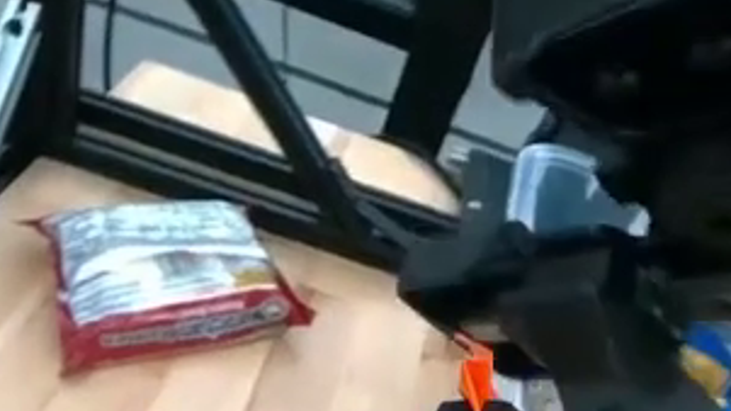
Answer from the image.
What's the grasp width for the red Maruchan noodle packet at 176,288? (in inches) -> That'd be about 4.7 in.
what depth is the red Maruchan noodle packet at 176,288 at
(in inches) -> Estimated at 17.3 in.
